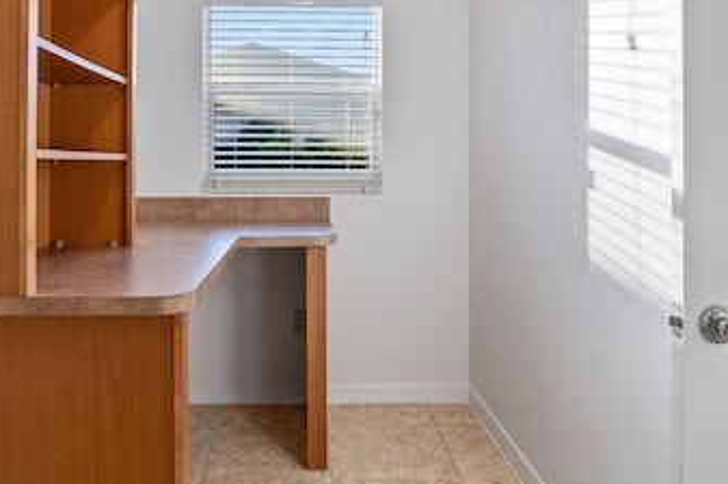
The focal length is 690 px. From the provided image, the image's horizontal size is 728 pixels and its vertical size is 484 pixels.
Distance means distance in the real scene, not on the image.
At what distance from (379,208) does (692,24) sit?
2.46 m

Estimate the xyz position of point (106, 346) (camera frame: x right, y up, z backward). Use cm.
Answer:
(-53, -21, -147)

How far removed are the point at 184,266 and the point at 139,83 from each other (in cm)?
182

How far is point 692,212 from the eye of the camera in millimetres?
1067

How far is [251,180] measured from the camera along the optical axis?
339cm

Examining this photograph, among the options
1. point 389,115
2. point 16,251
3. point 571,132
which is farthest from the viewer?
point 389,115

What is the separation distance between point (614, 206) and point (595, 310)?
323 mm

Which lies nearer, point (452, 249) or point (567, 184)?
point (567, 184)

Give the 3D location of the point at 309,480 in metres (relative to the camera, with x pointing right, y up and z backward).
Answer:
(-0.20, -0.89, -2.72)

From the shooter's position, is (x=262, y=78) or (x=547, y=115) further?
(x=262, y=78)

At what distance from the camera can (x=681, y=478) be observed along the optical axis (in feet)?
3.67

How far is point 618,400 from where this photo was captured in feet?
6.09

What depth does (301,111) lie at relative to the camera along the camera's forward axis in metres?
3.37

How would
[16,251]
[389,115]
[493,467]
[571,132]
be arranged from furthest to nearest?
[389,115]
[493,467]
[571,132]
[16,251]

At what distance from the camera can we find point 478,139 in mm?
3261

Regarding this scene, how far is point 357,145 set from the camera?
134 inches

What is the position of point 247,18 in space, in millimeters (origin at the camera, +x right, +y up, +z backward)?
(-575, 1106, -3308)

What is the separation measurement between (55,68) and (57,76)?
0.37 feet

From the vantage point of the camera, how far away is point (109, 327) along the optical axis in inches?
57.5

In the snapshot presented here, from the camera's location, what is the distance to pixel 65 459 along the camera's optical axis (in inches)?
58.5

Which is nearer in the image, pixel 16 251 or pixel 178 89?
pixel 16 251

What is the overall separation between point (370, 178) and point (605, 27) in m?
1.72

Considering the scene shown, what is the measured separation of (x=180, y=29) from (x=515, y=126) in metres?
1.72
